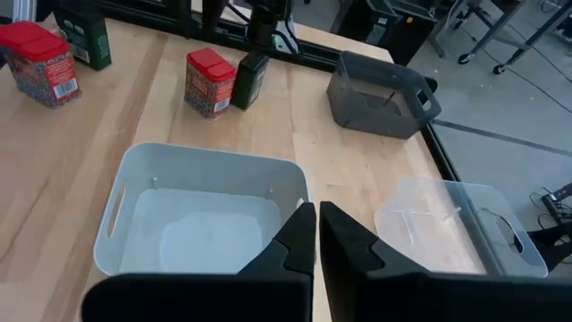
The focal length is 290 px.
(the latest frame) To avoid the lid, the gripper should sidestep right.
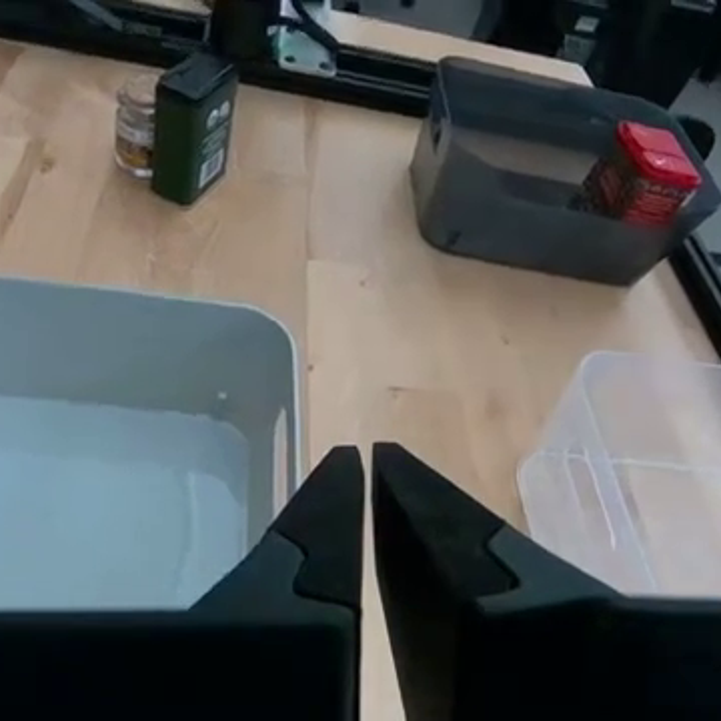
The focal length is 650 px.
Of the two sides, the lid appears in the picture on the right.
